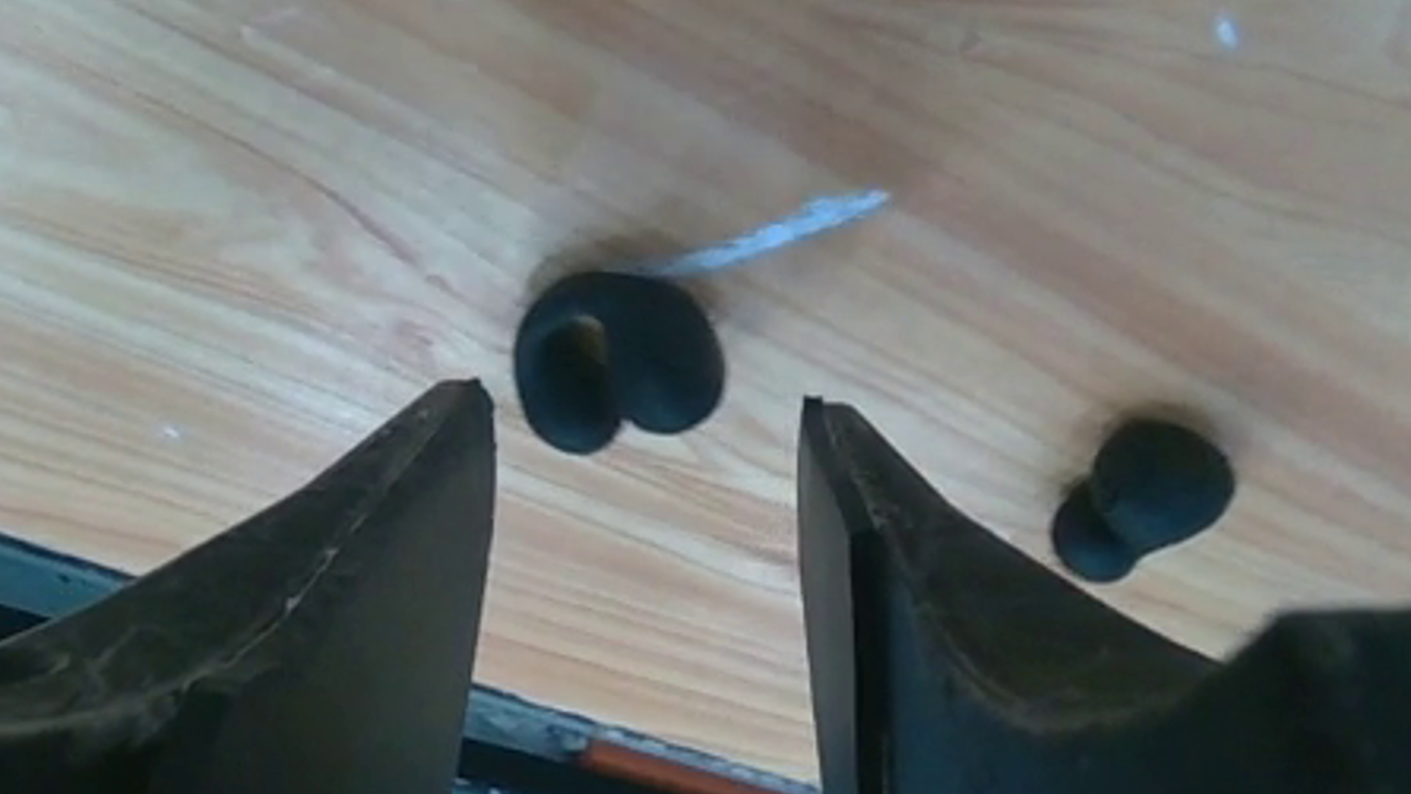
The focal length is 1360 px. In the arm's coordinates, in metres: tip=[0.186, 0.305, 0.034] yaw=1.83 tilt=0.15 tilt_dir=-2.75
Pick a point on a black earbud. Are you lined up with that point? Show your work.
Black earbud: pixel (618, 359)
Spot straight below the gripper: (643, 342)
Gap right in the picture ≈ -0.003 m
Gap up in the picture ≈ -0.002 m
Picture right, in the arm's axes = (cos(yaw), sin(yaw)) = (cos(1.83), sin(1.83)) = (-0.256, 0.967)
Picture up, in the arm's axes = (-sin(yaw), cos(yaw)) = (-0.967, -0.256)
Move = gap right · picture right + gap up · picture up = -0.003 · (-0.256, 0.967) + (-0.002) · (-0.967, -0.256) = (0.003, -0.002) m
Target = tip + move = (0.186, 0.305) + (0.003, -0.002) = (0.189, 0.303) m
Length of the move = √(0.003² + (-0.002)²) = 0.004 m
Lined up (within 0.02 m)? 0.004 < 0.02, so yes
